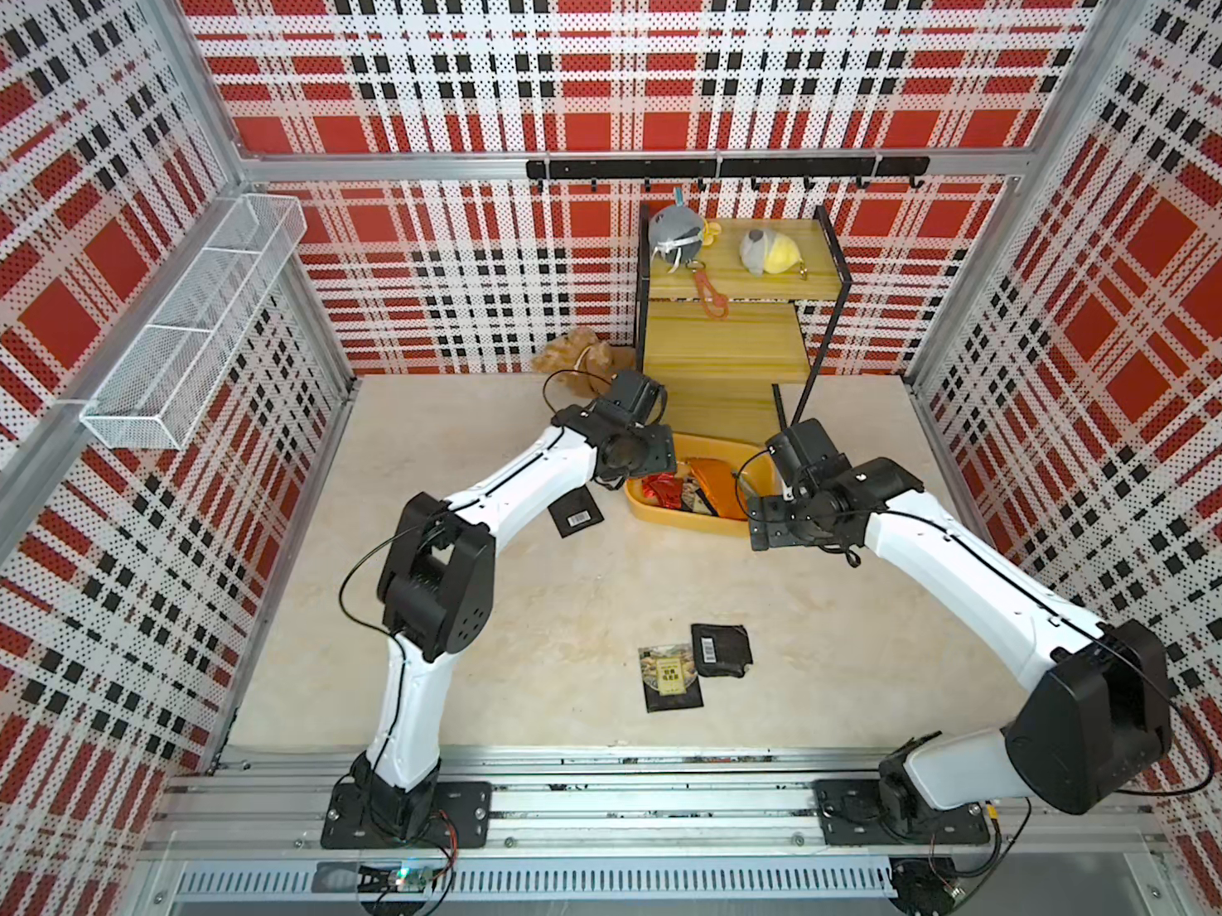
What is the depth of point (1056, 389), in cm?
90.5
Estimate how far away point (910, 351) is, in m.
1.235
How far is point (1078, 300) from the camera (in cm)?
86.4
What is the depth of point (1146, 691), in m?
0.427
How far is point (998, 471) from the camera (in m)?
1.040
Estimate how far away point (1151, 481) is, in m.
0.751
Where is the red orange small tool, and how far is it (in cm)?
(715, 304), 86.2 cm
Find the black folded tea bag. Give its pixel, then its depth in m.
(720, 649), 0.885 m
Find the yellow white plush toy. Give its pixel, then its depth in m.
(763, 252), 0.866 m
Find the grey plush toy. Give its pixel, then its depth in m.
(675, 230), 0.870 m
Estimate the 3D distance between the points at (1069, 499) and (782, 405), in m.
0.473
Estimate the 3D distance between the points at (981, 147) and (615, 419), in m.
0.721
